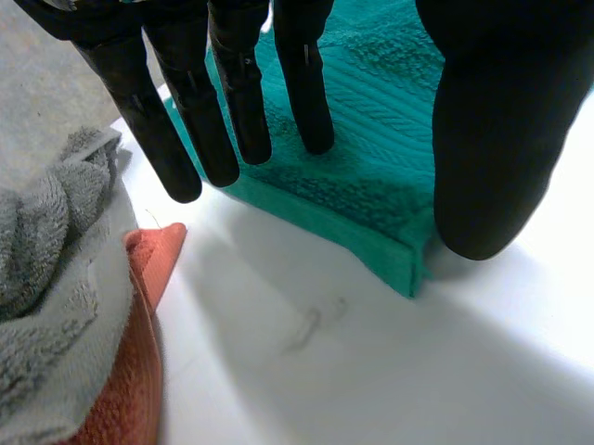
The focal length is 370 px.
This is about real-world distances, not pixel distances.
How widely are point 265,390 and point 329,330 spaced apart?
0.03 meters

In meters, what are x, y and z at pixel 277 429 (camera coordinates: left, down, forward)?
(0.006, 0.058, 0.102)

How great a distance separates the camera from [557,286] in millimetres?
93

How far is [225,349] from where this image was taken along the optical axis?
0.13 metres

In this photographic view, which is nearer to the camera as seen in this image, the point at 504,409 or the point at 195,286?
the point at 504,409

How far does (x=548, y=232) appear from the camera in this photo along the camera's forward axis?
104mm

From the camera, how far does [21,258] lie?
207mm

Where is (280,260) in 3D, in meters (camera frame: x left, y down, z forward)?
(0.007, 0.014, 0.149)

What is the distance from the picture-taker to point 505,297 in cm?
9.8

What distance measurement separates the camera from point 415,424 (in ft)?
0.29

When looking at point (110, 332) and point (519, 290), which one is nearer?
point (519, 290)

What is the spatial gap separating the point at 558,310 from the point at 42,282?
252mm

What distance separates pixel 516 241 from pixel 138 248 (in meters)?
0.18

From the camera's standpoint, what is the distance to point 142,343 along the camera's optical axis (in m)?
0.14

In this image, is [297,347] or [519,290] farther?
[297,347]

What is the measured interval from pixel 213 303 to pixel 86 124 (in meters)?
0.53

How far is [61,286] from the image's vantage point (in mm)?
218

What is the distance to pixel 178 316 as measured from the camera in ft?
0.51

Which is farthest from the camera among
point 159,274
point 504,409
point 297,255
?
point 159,274

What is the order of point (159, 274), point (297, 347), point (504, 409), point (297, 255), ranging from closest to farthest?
point (504, 409) < point (297, 347) < point (297, 255) < point (159, 274)

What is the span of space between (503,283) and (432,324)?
0.90 inches

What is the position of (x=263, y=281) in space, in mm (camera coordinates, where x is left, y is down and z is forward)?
(14, 22, 146)

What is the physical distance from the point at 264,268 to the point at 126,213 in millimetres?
156
